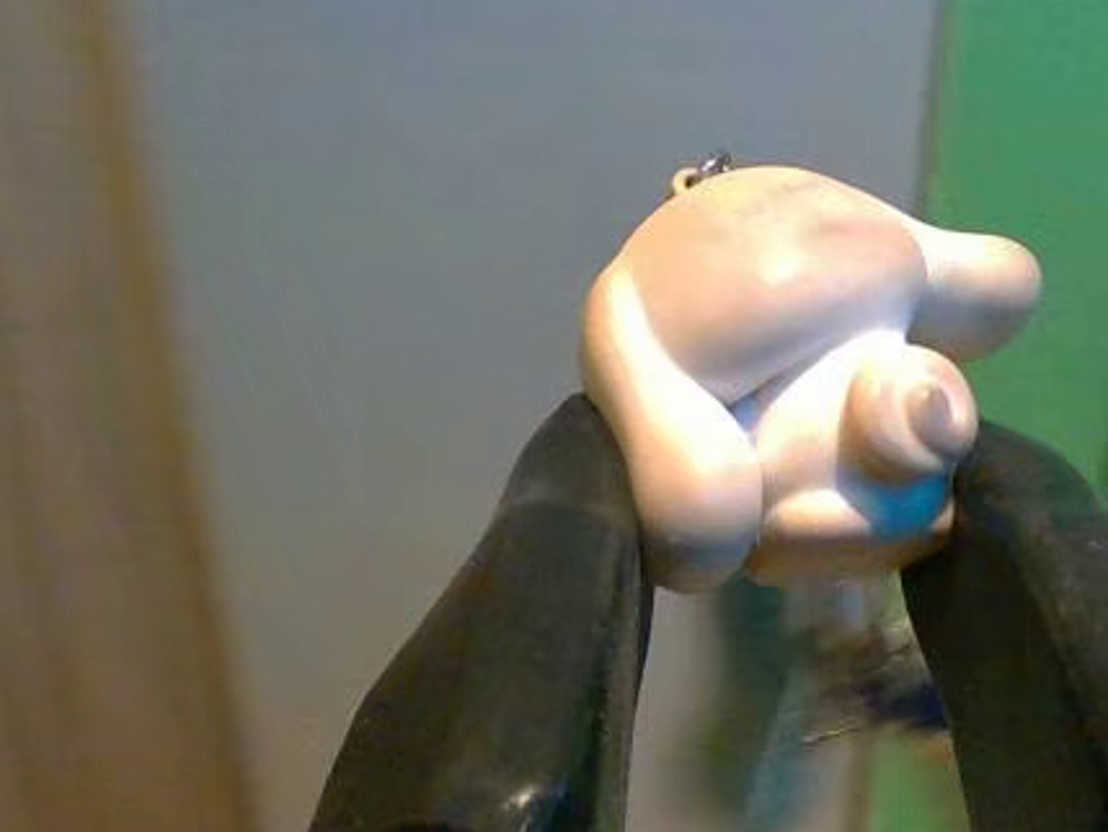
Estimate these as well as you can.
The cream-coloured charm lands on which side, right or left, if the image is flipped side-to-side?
left
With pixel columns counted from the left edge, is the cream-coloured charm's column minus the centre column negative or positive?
positive
